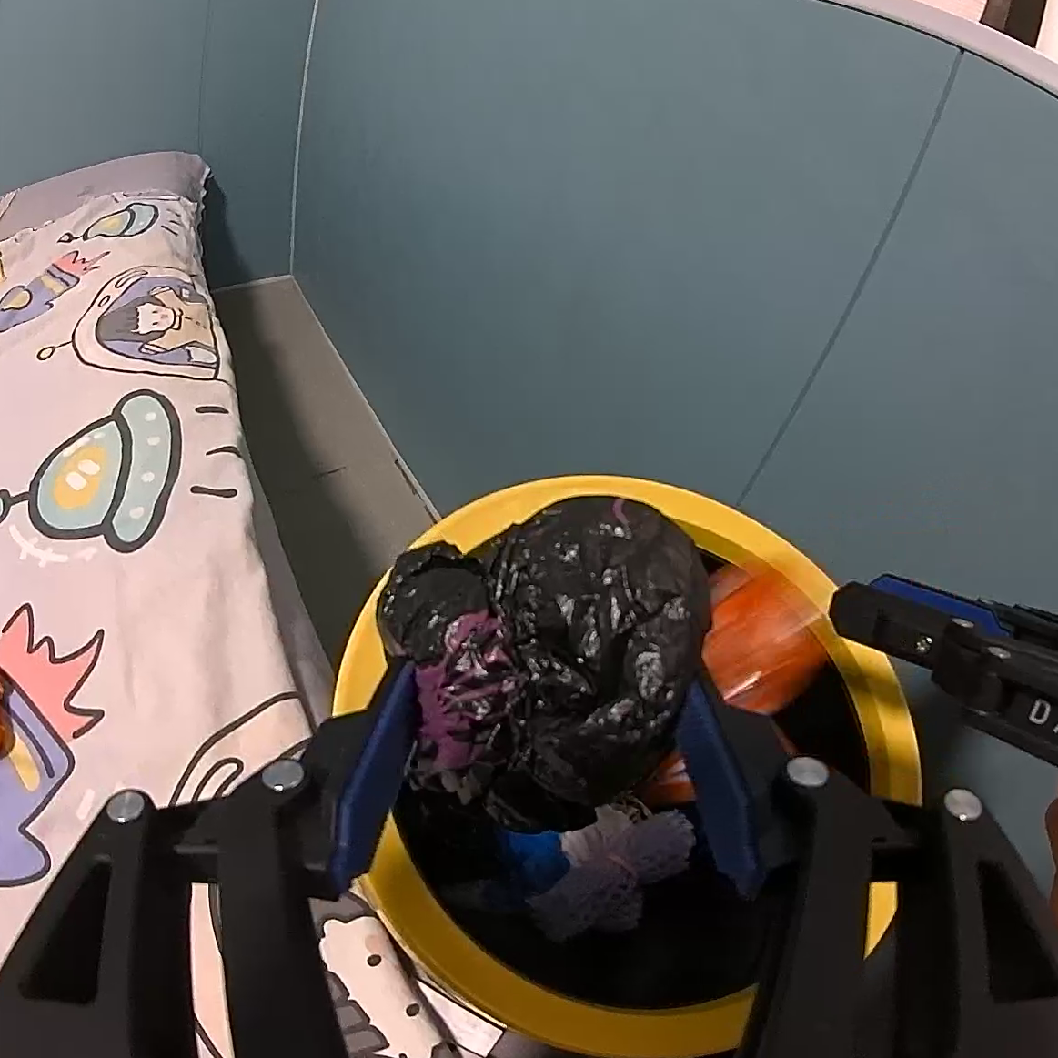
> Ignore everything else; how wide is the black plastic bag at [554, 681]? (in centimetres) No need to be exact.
Approx. 6 cm
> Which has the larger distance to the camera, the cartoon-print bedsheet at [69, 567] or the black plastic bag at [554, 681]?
The cartoon-print bedsheet
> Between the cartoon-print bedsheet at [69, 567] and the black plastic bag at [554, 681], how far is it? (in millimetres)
Approx. 319 mm
